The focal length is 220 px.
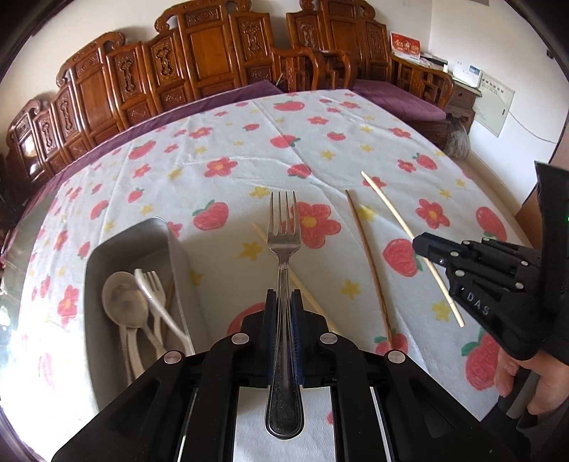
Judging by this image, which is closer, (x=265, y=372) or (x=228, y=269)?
(x=265, y=372)

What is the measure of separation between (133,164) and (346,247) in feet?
1.530

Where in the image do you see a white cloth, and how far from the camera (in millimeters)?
(356, 142), 359 millimeters

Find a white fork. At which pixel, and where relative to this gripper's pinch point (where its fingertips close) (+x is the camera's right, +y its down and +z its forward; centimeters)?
(155, 284), offset (-13.4, 1.0, 6.6)

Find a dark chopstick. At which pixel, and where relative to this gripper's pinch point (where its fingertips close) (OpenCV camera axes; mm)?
(370,259), offset (93, -16, 92)

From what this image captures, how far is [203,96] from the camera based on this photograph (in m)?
0.929

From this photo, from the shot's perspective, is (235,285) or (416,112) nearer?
(235,285)

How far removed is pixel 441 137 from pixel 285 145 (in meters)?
1.093

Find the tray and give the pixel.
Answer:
[178, 249]

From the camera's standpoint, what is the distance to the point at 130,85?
721 millimetres

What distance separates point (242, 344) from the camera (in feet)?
0.247

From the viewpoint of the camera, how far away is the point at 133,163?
38.5 cm

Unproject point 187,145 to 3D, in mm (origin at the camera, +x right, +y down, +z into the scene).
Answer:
(-200, -201, 392)

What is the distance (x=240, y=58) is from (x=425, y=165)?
1095 mm

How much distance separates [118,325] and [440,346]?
0.335 metres

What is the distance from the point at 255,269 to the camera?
0.225 metres

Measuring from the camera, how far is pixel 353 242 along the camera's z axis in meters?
0.238

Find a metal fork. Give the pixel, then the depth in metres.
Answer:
(283, 227), 0.173 metres

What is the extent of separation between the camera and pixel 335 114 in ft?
1.429

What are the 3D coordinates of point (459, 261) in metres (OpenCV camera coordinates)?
(0.129, 0.014, 0.123)

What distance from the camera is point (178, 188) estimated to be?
310mm

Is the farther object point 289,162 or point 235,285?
point 289,162
